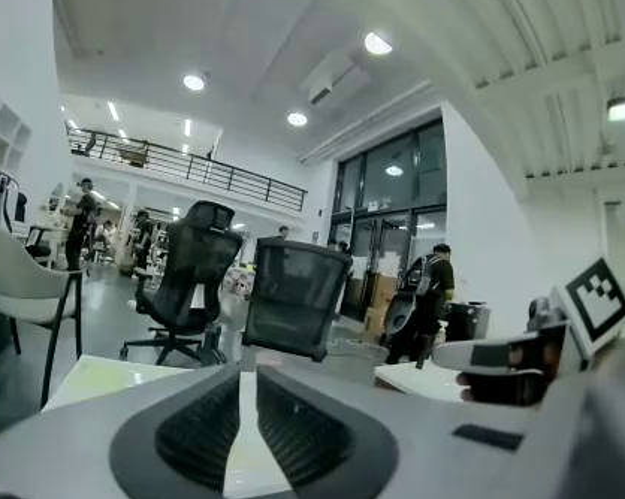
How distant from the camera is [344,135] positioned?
232.37 inches

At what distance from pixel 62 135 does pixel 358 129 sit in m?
6.347

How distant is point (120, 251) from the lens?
3900 millimetres

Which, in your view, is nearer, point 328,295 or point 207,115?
point 328,295

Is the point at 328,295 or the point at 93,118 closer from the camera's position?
the point at 328,295

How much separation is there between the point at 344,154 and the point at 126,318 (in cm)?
645.0

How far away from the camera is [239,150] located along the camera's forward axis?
6.290 meters

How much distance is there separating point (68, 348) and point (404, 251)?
16.885 feet

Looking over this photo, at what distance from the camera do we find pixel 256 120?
6.231 meters

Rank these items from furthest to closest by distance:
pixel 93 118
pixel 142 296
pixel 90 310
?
pixel 93 118
pixel 90 310
pixel 142 296

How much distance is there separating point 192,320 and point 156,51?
6.432m

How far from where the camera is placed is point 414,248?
15.180 ft

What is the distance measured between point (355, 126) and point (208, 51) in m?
3.999

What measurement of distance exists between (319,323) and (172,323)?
0.855 m

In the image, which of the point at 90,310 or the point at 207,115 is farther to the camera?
the point at 207,115

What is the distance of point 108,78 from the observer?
3469 millimetres

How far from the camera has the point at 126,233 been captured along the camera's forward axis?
4140 millimetres

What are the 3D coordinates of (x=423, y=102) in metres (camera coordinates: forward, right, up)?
(4.245, 2.445, 2.960)

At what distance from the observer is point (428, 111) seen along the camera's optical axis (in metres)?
4.199

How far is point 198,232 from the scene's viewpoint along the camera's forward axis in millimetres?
1194

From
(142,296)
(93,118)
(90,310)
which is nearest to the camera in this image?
(142,296)

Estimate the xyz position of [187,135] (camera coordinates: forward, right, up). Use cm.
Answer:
(581.7, -366.6, 365.7)

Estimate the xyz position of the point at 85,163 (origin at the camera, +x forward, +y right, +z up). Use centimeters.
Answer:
(356.9, -542.5, 228.5)
